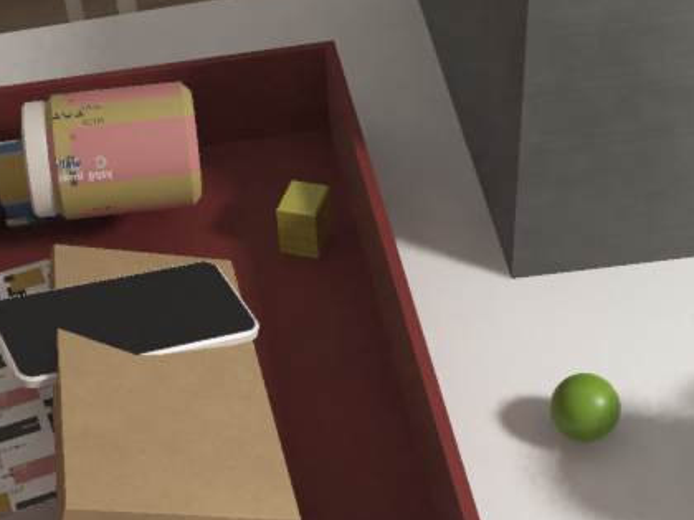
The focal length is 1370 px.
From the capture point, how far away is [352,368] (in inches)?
33.35

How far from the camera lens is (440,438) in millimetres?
710

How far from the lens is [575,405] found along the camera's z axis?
0.777 m

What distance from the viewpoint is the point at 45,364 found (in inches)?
29.34

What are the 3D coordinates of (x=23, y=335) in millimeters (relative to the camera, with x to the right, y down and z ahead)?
(-182, 43, 760)

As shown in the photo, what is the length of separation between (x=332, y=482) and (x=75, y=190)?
0.246 metres

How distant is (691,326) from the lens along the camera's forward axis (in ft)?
2.851

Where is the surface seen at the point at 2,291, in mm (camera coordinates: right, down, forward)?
(-220, 20, 859)

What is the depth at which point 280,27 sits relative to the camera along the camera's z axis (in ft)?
3.755

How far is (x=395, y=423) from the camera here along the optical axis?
2.668 ft

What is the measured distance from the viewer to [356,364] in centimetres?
85.0

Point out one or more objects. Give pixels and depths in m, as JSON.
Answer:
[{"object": "phone", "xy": [121, 317], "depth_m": 0.788}, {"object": "block", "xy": [304, 218], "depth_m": 0.901}, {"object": "jar", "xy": [111, 151], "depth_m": 0.844}]
